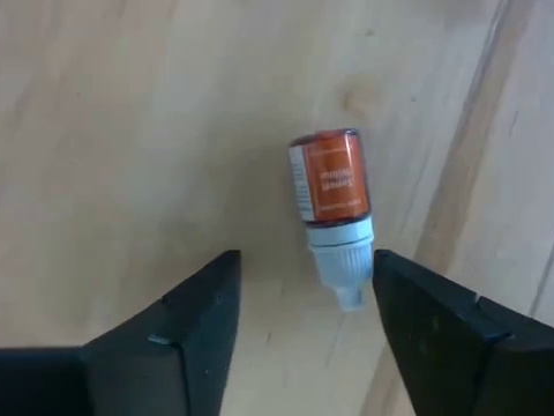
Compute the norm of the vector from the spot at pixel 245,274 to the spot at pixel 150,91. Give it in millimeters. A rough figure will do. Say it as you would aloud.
Fifty-six millimetres
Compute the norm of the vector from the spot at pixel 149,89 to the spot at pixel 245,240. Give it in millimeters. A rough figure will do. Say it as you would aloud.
Forty-eight millimetres
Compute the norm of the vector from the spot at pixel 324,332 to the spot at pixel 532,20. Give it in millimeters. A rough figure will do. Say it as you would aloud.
One hundred eleven millimetres
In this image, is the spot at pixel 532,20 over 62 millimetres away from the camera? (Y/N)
Y
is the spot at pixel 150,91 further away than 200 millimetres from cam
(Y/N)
N
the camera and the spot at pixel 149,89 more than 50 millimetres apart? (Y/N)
Y
